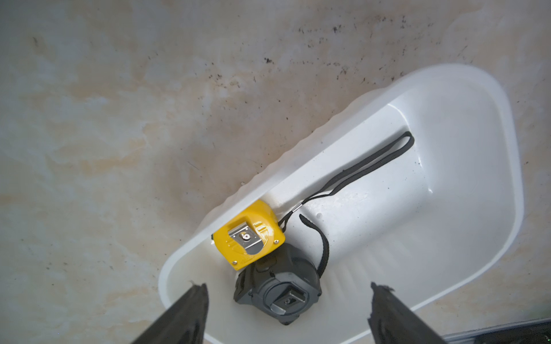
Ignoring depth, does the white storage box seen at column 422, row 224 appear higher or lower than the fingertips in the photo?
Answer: In the photo, the white storage box seen at column 422, row 224 appears higher than the fingertips.
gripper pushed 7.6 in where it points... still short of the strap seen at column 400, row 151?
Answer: nope
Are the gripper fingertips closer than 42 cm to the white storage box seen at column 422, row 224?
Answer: yep
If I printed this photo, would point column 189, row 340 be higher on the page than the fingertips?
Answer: Nope.
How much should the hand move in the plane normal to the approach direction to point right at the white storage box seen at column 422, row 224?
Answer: Go 13.8 cm right and 3.2 cm down.
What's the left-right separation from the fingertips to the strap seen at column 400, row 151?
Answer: Close to 10.3 cm right.
